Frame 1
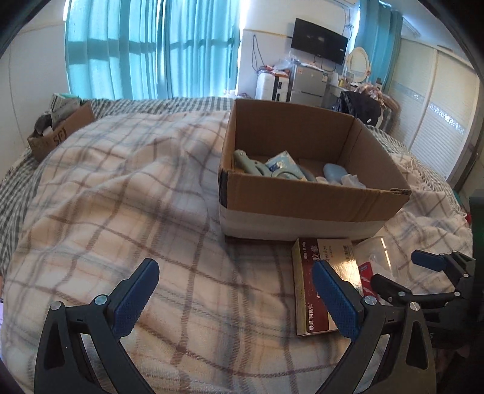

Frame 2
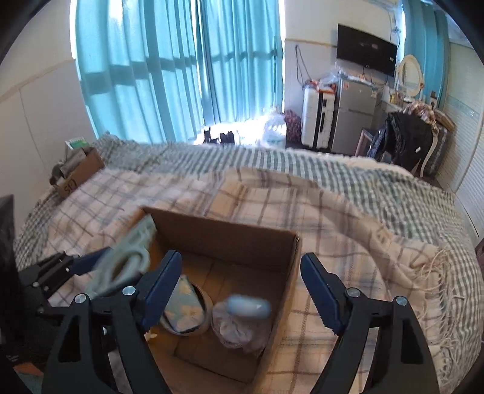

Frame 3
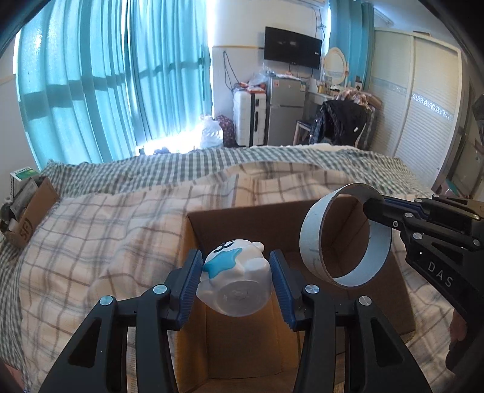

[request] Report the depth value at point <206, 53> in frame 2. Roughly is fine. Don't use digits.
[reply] One hundred sixty centimetres
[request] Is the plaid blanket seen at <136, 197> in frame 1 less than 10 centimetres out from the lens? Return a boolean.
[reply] False
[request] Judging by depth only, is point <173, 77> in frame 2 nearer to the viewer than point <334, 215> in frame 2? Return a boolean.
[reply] False
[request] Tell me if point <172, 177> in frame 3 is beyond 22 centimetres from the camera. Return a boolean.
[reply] True
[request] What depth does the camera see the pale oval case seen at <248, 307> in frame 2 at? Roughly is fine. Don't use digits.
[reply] Twenty centimetres
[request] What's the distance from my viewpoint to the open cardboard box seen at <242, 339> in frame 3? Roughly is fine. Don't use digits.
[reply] Nineteen centimetres
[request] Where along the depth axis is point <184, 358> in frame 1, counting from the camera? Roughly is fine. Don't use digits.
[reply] Nine centimetres
